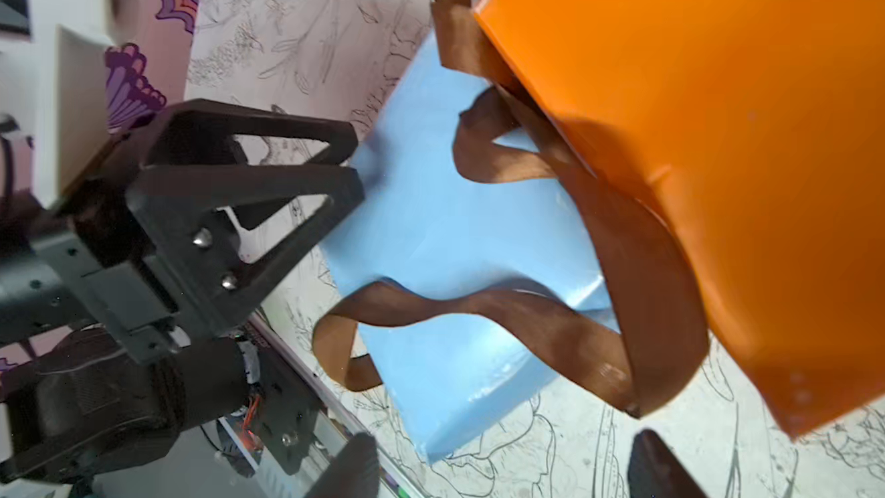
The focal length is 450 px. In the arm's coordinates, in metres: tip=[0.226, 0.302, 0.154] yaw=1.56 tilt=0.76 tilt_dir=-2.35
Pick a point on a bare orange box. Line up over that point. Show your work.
Bare orange box: pixel (817, 17)
Spot straight below the gripper: (579, 400)
Offset right in the picture ≈ 0.055 m
Offset up in the picture ≈ 0.088 m
Picture right, in the arm's axes = (cos(yaw), sin(yaw)) = (cos(1.56), sin(1.56)) = (0.011, 1.000)
Picture up, in the arm's axes = (-sin(yaw), cos(yaw)) = (-1.000, 0.011)
Move = offset right × picture right + offset up × picture up = 0.055 × (0.011, 1.000) + 0.088 × (-1.000, 0.011) = (-0.087, 0.056) m
Target = tip + move = (0.226, 0.302) + (-0.087, 0.056) = (0.139, 0.358) m
Length of the move = √((-0.087)² + 0.056²) = 0.103 m
Lined up before moving (within 0.02 m)? 0.103 ≥ 0.02, so no
